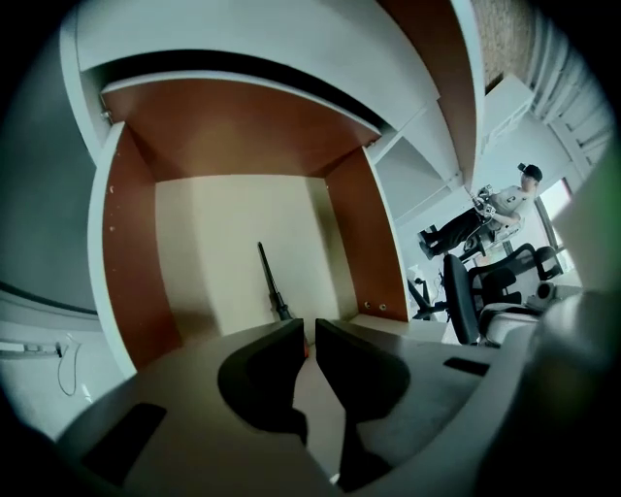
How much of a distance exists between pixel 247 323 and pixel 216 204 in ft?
0.525

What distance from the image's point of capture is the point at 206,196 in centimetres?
16.2

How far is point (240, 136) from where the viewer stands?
12.2 centimetres

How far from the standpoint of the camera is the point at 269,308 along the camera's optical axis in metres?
0.186

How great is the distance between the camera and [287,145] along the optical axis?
0.158 m

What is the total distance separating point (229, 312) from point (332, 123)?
0.832ft

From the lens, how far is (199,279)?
14.9 centimetres

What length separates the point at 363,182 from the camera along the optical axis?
20.2 cm

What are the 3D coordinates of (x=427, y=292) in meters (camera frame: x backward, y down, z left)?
(-1.023, 0.360, -0.985)

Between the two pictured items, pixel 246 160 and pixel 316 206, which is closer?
pixel 246 160

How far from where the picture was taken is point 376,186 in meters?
0.187

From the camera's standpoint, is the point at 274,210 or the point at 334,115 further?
the point at 274,210

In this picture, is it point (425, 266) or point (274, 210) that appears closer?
point (274, 210)

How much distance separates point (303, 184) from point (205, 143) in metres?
0.161

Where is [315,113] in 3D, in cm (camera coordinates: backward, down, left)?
(-11.6, -13.7, -0.6)

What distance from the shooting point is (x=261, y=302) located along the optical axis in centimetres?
18.2

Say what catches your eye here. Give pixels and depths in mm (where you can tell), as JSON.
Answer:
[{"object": "screwdriver", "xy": [272, 281], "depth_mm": 190}, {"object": "person", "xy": [514, 200]}]

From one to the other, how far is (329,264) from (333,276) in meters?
0.021
